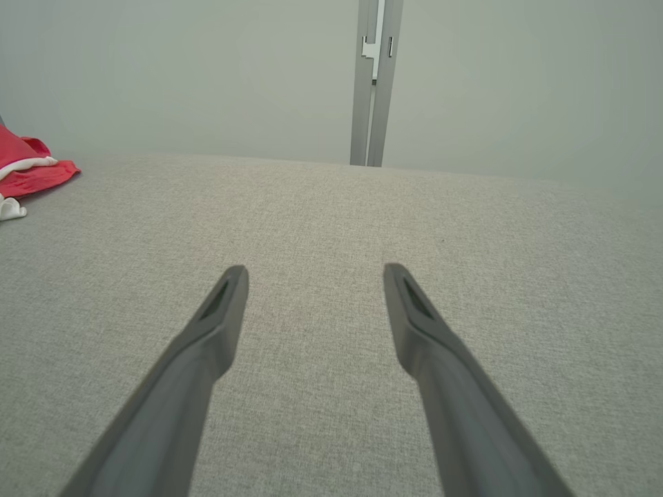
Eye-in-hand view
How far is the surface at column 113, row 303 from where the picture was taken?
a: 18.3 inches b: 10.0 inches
b: 10.0 inches
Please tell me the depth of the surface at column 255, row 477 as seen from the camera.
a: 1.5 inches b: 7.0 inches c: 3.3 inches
b: 7.0 inches
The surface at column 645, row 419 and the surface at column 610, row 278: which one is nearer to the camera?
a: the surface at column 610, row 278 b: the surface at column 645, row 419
b: the surface at column 645, row 419
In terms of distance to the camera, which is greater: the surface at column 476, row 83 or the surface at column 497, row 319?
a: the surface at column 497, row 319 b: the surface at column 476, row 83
b: the surface at column 476, row 83
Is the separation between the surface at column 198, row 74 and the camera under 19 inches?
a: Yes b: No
b: No
